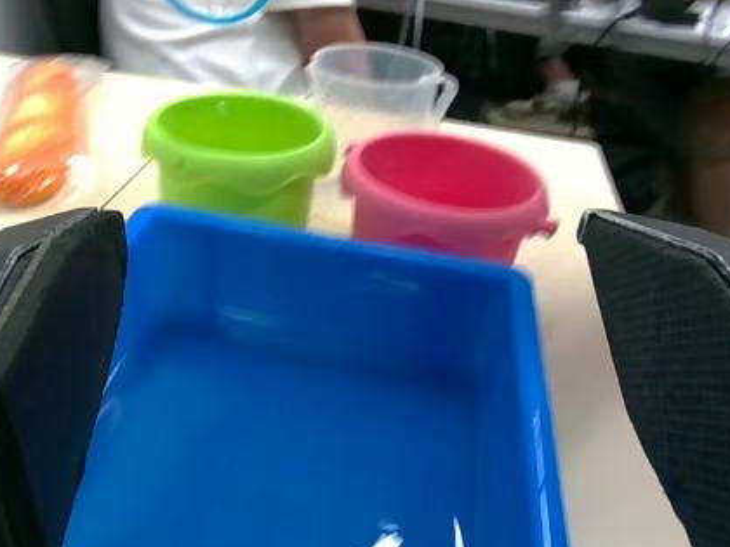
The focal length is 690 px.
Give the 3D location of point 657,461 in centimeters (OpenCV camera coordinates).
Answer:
(3.4, 2.2, 8.4)

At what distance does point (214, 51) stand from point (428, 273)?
711mm

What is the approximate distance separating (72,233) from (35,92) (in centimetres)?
56.7

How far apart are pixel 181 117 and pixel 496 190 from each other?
0.661ft

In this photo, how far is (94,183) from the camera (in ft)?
1.634

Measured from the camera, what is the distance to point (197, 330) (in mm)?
356

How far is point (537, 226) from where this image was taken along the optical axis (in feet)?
1.205

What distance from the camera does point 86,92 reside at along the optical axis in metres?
0.614

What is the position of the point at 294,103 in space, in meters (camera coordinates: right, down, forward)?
(-0.047, -0.111, 0.441)

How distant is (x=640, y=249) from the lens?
8.7 cm

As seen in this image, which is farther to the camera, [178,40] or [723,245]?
[178,40]

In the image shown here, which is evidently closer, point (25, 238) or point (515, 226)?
point (25, 238)

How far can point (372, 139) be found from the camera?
412 millimetres

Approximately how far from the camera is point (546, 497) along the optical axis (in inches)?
8.87

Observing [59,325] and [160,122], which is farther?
[160,122]

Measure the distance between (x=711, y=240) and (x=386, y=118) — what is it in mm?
433

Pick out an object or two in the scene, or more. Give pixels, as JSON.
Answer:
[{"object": "clear cup", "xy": [381, 87]}]

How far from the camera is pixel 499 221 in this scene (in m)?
0.355
